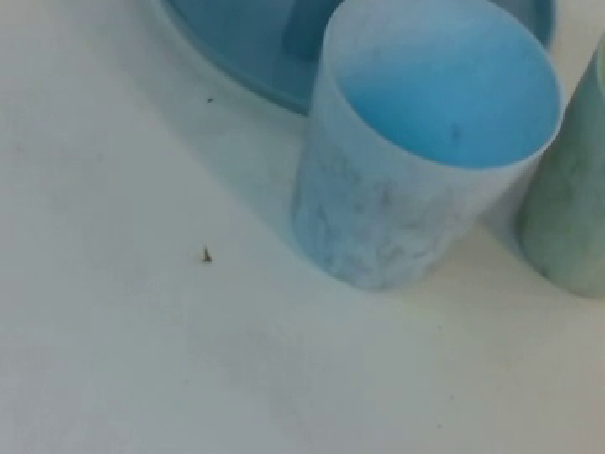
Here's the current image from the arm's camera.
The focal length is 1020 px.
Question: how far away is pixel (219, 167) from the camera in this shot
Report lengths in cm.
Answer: 39.1cm

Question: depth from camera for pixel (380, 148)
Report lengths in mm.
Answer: 302mm

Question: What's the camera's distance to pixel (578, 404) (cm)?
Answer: 37.1cm

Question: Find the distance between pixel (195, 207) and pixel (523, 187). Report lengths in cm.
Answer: 13.7cm

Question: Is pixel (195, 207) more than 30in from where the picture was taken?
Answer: No

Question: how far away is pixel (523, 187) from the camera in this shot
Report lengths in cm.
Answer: 42.2cm

